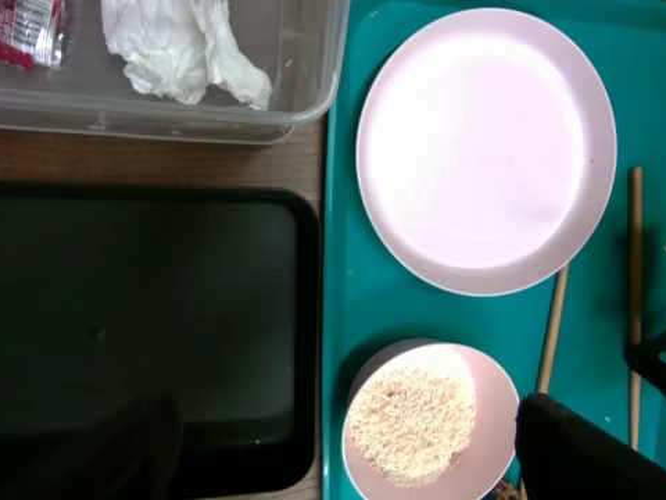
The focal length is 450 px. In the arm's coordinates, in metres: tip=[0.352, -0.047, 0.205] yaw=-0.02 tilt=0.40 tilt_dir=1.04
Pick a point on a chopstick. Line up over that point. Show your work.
Chopstick: pixel (634, 236)
Spot straight below the gripper: (285, 268)
Gap right in the picture ≈ 0.268 m
Gap up in the picture ≈ 0.019 m
Picture right, in the arm's axes = (cos(yaw), sin(yaw)) = (cos(-0.02), sin(-0.02)) = (1.000, -0.020)
Picture up, in the arm's axes = (-sin(yaw), cos(yaw)) = (0.020, 1.000)
Move = gap right × picture right + gap up × picture up = 0.268 × (1.000, -0.020) + 0.019 × (0.020, 1.000) = (0.268, 0.014) m
Goal = tip + move = (0.352, -0.047) + (0.268, 0.014) = (0.620, -0.033) m
Distance to move = √(0.268² + 0.014²) = 0.268 m
Lined up before the move (within 0.02 m)? 0.268 ≥ 0.02, so no
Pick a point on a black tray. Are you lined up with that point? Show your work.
Black tray: pixel (100, 334)
Spot straight below the gripper: (285, 268)
Gap right in the picture ≈ -0.117 m
Gap up in the picture ≈ -0.039 m
Picture right, in the arm's axes = (cos(yaw), sin(yaw)) = (cos(-0.02), sin(-0.02)) = (1.000, -0.020)
Picture up, in the arm's axes = (-sin(yaw), cos(yaw)) = (0.020, 1.000)
Move = gap right × picture right + gap up × picture up = -0.117 × (1.000, -0.020) + (-0.039) × (0.020, 1.000) = (-0.118, -0.037) m
Goal = tip + move = (0.352, -0.047) + (-0.118, -0.037) = (0.234, -0.084) m
Distance to move = √((-0.118)² + (-0.037)²) = 0.124 m
Lined up (within 0.02 m)? 0.124 ≥ 0.02, so no
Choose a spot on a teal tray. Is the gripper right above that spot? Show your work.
Teal tray: pixel (662, 82)
Spot straight below the gripper: (285, 268)
Gap right in the picture ≈ 0.285 m
Gap up in the picture ≈ 0.138 m
Picture right, in the arm's axes = (cos(yaw), sin(yaw)) = (cos(-0.02), sin(-0.02)) = (1.000, -0.020)
Picture up, in the arm's axes = (-sin(yaw), cos(yaw)) = (0.020, 1.000)
Move = gap right × picture right + gap up × picture up = 0.285 × (1.000, -0.020) + 0.138 × (0.020, 1.000) = (0.288, 0.132) m
Goal = tip + move = (0.352, -0.047) + (0.288, 0.132) = (0.640, 0.085) m
Distance to move = √(0.288² + 0.132²) = 0.317 m
Lined up (within 0.02 m)? 0.317 ≥ 0.02, so no
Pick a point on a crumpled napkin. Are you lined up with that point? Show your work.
Crumpled napkin: pixel (183, 54)
Spot straight below the gripper: (285, 268)
Gap right in the picture ≈ -0.056 m
Gap up in the picture ≈ 0.123 m
Picture right, in the arm's axes = (cos(yaw), sin(yaw)) = (cos(-0.02), sin(-0.02)) = (1.000, -0.020)
Picture up, in the arm's axes = (-sin(yaw), cos(yaw)) = (0.020, 1.000)
Move = gap right × picture right + gap up × picture up = -0.056 × (1.000, -0.020) + 0.123 × (0.020, 1.000) = (-0.054, 0.124) m
Goal = tip + move = (0.352, -0.047) + (-0.054, 0.124) = (0.298, 0.077) m
Distance to move = √((-0.054)² + 0.124²) = 0.135 m
Lined up (within 0.02 m)? 0.135 ≥ 0.02, so no
